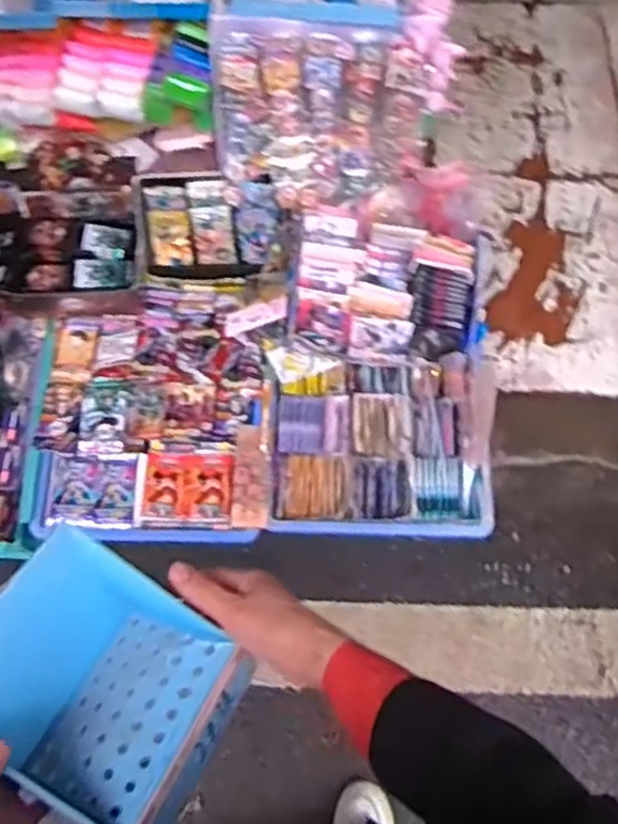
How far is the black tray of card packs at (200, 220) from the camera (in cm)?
126.5
